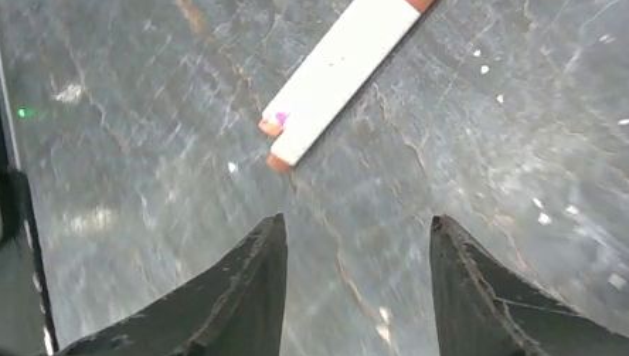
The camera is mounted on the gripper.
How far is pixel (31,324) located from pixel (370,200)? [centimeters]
24 centimeters.
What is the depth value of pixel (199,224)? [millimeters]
311 millimeters.
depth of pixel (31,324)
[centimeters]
38 centimeters.
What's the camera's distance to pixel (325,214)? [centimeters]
27 centimeters.
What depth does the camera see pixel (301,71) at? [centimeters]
27 centimeters.
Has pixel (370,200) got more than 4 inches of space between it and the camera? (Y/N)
Y.
